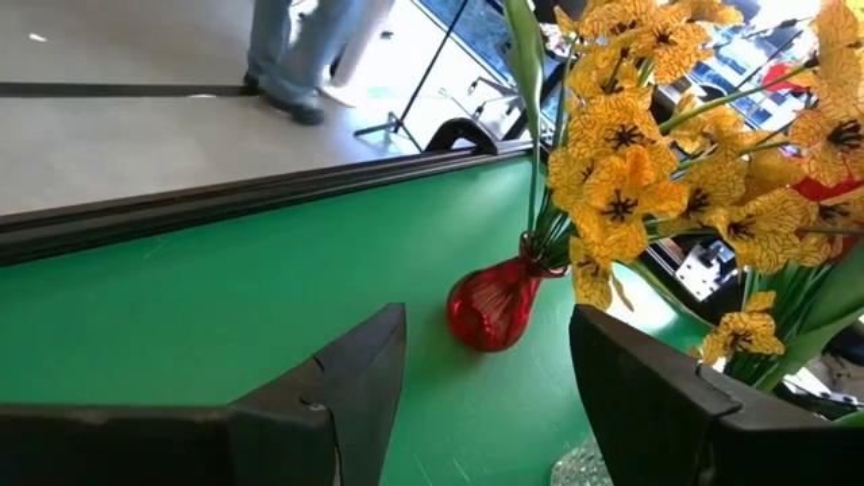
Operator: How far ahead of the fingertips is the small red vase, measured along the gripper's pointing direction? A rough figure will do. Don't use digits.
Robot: Twenty-one centimetres.
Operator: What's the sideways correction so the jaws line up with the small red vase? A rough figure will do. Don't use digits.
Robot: Three centimetres to the right.
